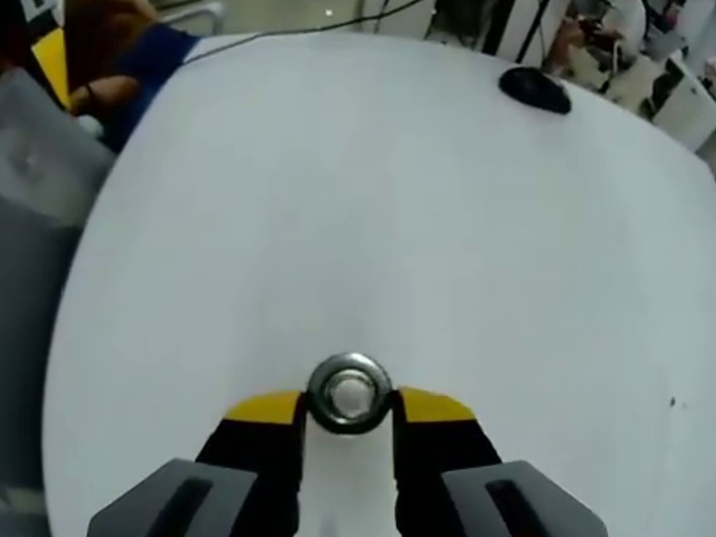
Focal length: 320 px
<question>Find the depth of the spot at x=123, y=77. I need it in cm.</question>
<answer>It's about 46 cm away.</answer>
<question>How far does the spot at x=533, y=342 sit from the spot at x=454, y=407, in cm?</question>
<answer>roughly 15 cm</answer>
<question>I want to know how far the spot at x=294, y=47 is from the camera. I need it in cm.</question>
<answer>Depth: 32 cm.</answer>
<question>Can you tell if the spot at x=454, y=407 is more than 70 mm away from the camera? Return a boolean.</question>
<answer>True</answer>
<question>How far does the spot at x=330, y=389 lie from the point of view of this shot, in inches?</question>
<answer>Its depth is about 5 in.</answer>
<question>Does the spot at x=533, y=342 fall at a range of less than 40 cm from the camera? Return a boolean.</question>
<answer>True</answer>
